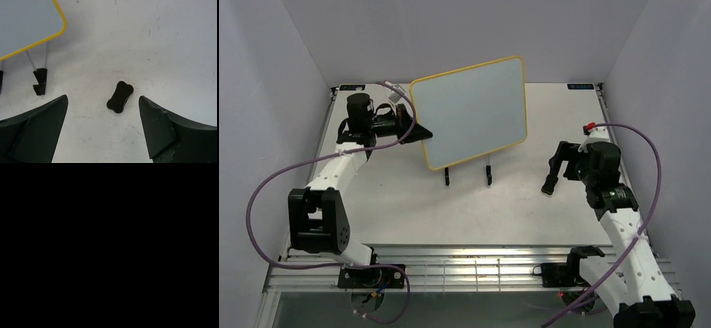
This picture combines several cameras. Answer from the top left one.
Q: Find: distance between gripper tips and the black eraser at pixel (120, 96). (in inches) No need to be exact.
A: 6
